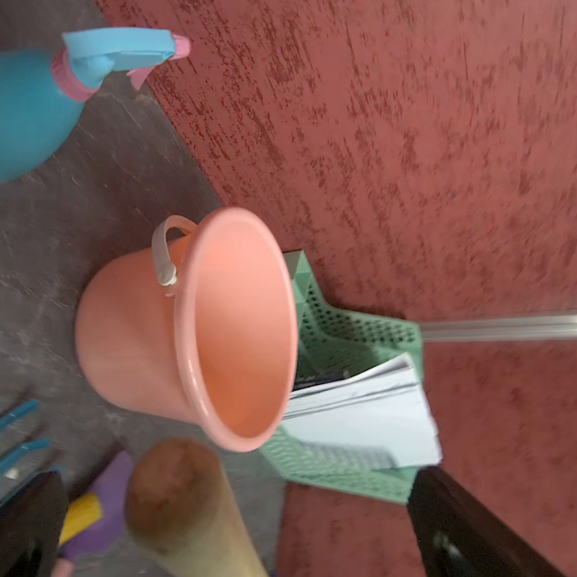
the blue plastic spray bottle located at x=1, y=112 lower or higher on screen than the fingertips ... Higher.
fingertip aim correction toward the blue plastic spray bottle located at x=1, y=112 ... 16.6 centimeters to the left, 7.1 centimeters up.
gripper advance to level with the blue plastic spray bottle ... 21.8 centimeters.
